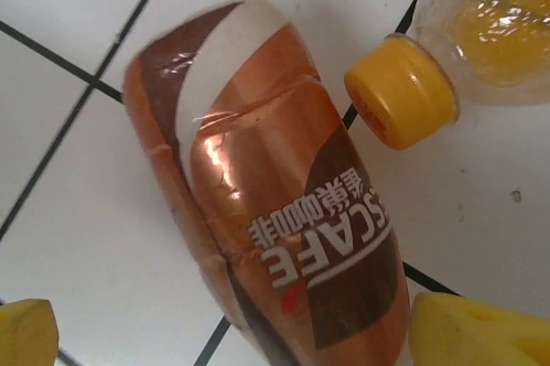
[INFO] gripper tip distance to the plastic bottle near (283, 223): 0.03 meters.
